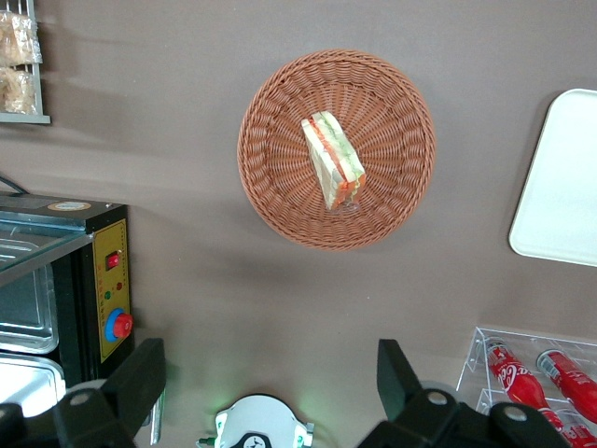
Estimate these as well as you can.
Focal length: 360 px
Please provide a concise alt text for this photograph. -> Overhead view of a tabletop with food, drinks and a small appliance, with black gripper parts along the lower edge.
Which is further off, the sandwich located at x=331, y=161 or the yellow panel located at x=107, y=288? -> the yellow panel
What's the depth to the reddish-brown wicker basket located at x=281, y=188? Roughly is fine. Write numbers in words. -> five hundred ninety-four millimetres
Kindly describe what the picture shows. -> The picture shows a grey surface holding a wrapped sandwich in a woven basket, a pale tray, red-labelled bottles in a clear container, and a black appliance with a yellow control panel.
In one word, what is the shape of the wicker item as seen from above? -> Round
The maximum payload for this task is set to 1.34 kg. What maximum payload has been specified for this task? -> 1.34 kg
